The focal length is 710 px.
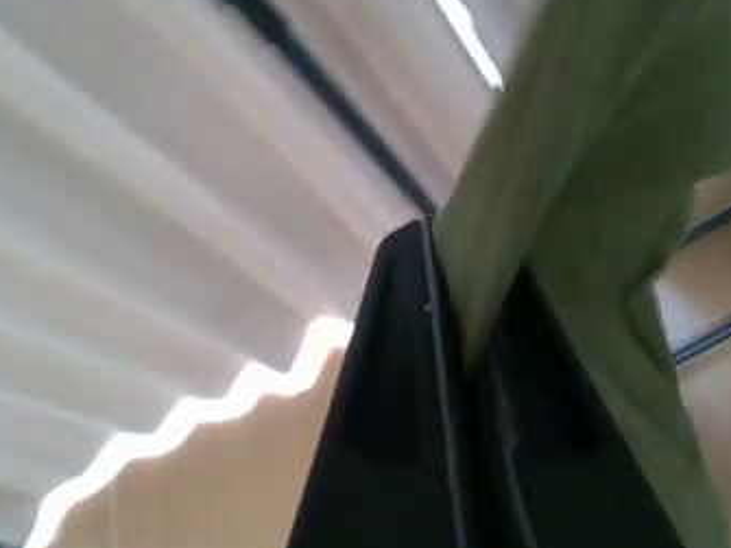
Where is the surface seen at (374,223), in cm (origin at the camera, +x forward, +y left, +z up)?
(115.1, -1.4, 8.2)

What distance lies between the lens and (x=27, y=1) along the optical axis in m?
0.72

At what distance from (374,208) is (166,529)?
77.3 cm

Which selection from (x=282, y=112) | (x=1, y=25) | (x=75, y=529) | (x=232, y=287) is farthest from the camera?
(x=75, y=529)

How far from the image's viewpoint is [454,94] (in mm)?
950

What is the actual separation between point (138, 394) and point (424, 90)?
0.77 m

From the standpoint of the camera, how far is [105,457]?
1.48m

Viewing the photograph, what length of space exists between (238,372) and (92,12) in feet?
2.49

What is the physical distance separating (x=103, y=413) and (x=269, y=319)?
1.229 feet

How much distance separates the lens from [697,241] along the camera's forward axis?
1.05 metres

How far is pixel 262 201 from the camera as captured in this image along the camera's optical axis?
3.369ft

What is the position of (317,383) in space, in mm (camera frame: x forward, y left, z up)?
(1343, 91, -204)

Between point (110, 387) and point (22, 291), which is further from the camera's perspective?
point (110, 387)

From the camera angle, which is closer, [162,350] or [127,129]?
[127,129]

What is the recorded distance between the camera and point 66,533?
1.52 metres

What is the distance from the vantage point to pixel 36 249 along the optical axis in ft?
3.19

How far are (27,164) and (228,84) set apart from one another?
0.26 metres

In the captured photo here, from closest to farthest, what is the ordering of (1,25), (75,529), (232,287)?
(1,25), (232,287), (75,529)

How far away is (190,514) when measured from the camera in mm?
1371

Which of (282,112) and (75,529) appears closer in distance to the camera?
(282,112)

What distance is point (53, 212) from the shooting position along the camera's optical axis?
3.081 ft

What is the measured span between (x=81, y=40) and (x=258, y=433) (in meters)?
0.82

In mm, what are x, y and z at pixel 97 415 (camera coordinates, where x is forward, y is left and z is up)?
(1339, 500, -264)
